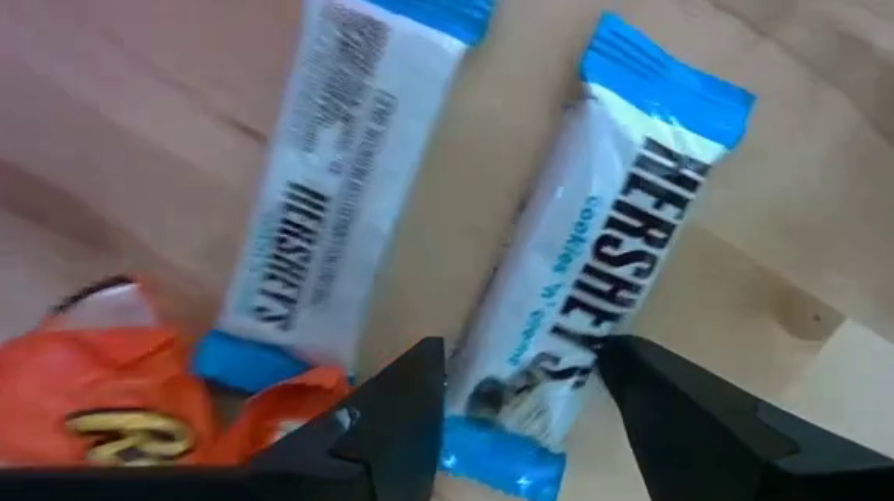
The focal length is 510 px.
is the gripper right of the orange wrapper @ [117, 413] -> yes
